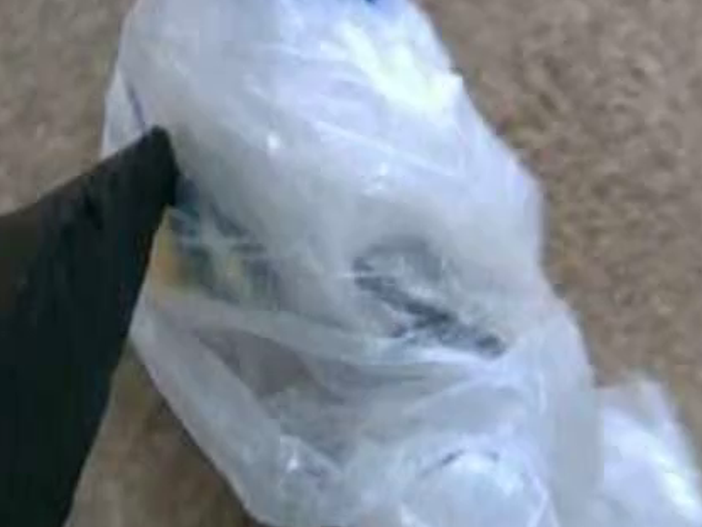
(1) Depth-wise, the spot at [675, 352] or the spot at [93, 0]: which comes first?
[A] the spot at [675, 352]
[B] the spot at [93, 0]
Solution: B
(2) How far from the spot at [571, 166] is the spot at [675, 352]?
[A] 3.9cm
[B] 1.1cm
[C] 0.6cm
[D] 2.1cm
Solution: A
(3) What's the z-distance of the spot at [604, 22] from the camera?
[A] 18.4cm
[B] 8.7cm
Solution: A
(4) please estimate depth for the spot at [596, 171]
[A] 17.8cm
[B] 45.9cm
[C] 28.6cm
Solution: A
